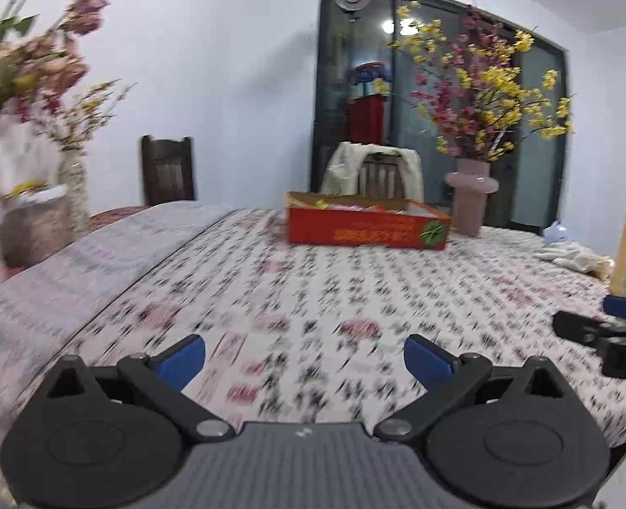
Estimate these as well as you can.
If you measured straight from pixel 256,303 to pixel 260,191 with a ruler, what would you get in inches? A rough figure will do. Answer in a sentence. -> The segment joining pixel 256,303 and pixel 260,191 has a length of 69 inches.
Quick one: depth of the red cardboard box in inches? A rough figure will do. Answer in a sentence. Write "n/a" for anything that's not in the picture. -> In this image, the depth of the red cardboard box is roughly 22 inches.
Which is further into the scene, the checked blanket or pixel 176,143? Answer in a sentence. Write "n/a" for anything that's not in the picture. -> n/a
